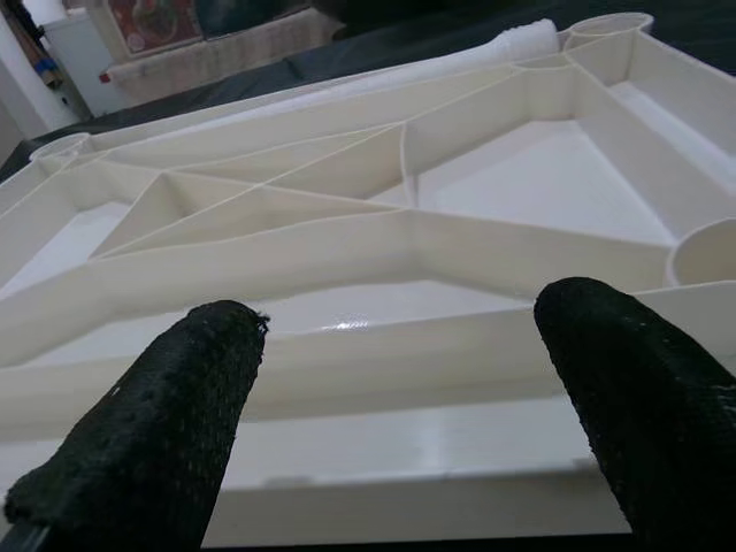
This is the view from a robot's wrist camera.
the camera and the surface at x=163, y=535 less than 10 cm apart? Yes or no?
yes
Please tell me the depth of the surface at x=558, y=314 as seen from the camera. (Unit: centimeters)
9.2
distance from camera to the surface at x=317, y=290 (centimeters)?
20.7
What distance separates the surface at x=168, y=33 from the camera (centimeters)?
94.8
